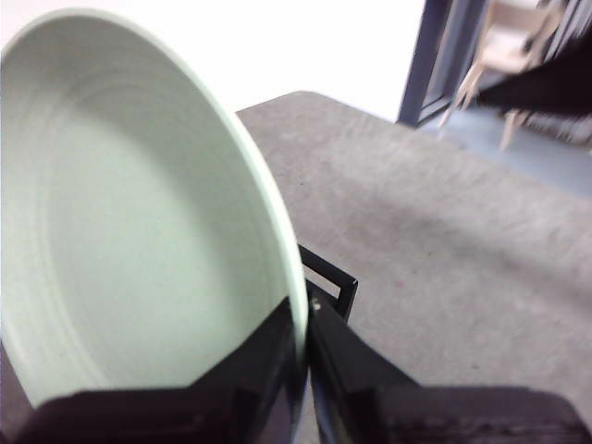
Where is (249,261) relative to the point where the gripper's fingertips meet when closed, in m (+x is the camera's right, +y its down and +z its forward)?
(-0.019, -0.013, 0.017)

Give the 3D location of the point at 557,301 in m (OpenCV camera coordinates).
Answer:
(0.346, 0.107, 0.574)

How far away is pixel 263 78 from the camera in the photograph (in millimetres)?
976

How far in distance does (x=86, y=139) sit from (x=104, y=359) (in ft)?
0.346

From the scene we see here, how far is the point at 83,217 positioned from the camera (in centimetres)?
19.2

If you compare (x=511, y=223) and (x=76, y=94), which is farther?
(x=511, y=223)

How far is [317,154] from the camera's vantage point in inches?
32.60

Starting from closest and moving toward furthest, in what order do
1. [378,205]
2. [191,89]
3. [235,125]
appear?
1. [235,125]
2. [191,89]
3. [378,205]

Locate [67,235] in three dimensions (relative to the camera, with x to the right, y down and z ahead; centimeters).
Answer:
(-11.2, 0.6, 20.0)

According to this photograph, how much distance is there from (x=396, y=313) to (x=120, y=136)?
428 mm

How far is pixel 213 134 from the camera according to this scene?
0.458 feet

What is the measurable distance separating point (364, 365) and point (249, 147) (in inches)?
2.30

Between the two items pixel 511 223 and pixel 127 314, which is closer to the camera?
pixel 127 314

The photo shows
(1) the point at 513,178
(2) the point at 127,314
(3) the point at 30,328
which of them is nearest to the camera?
(2) the point at 127,314

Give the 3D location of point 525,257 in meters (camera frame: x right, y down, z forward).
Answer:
(0.339, 0.053, 0.642)

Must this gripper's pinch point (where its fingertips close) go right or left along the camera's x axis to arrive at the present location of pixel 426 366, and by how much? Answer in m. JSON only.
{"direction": "right", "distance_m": 0.137}

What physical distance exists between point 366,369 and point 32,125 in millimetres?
181

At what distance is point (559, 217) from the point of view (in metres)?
0.741

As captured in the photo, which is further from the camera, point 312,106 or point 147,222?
point 312,106

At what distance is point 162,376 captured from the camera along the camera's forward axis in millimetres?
186

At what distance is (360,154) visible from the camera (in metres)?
0.848

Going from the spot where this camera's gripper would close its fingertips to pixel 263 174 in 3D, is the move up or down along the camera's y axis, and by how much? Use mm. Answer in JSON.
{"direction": "up", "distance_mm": 39}

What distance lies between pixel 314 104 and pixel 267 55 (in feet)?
0.512

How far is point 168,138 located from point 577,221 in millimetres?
786

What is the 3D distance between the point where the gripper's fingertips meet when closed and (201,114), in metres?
0.072

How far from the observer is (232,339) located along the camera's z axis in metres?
0.164

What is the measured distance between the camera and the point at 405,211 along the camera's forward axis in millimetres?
707
